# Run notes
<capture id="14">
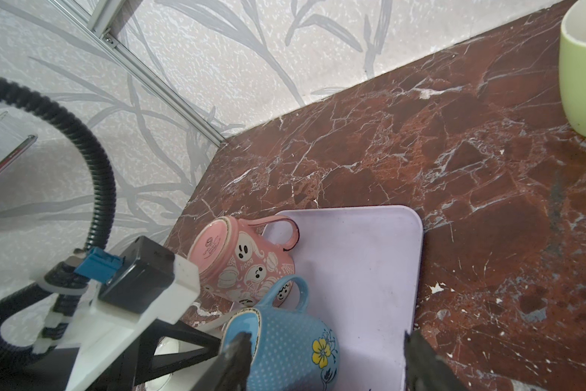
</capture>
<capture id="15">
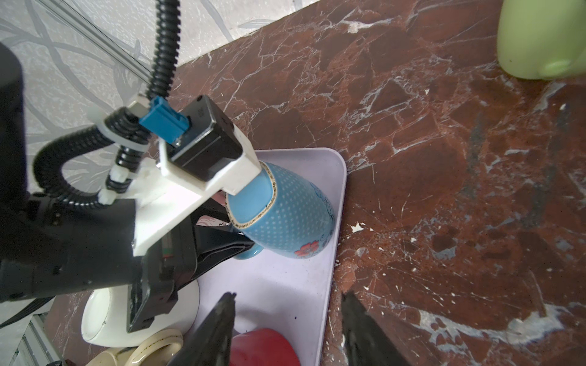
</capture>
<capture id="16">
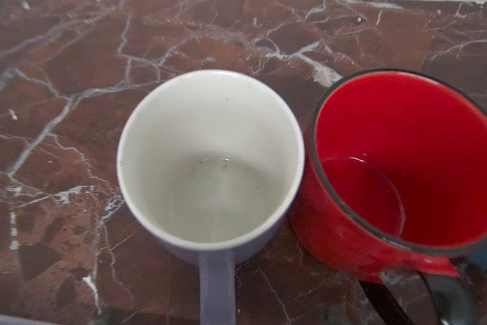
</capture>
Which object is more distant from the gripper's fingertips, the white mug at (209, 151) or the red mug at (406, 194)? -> red mug
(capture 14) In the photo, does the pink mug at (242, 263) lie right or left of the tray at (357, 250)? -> left
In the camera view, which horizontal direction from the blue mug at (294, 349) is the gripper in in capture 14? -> right
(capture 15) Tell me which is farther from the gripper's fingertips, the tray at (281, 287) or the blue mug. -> tray
